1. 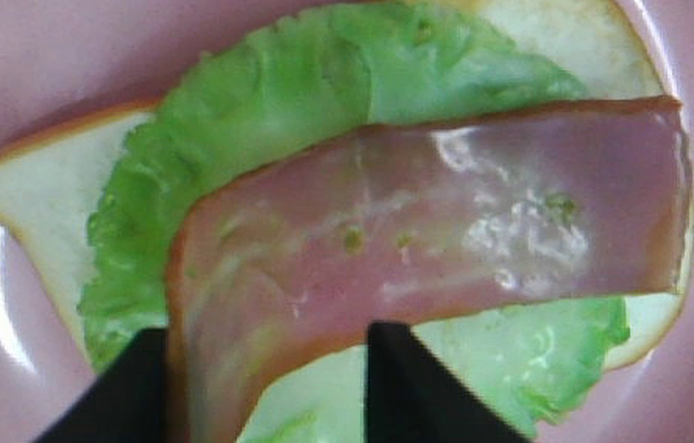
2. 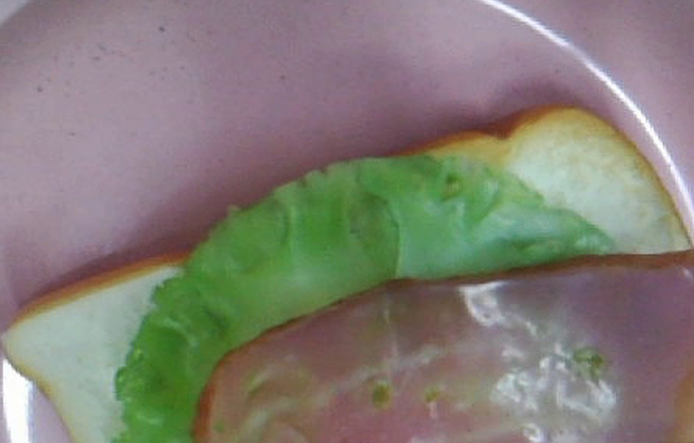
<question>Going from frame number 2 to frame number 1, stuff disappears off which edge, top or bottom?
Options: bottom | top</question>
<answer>top</answer>
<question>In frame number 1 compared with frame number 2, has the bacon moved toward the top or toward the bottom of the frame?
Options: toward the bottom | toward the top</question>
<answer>toward the top</answer>
